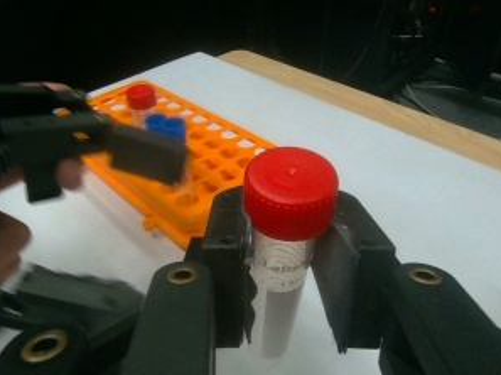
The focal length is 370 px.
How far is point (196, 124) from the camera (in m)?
0.38
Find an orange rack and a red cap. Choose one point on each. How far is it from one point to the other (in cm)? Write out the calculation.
Orange rack: pixel (225, 146), depth ≈ 34.4 cm
Red cap: pixel (289, 178), depth ≈ 8.1 cm
Gap in the image plane ≈ 5.3 cm
Depth gap = 34.4 - 8.1 = 26.3 cm
Straight-line distance = √(gap in the image plane² + depth gap²) = √(5.3² + 26.3²) = 26.8 cm
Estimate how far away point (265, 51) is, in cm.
167.8
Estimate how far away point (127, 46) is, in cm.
110.9
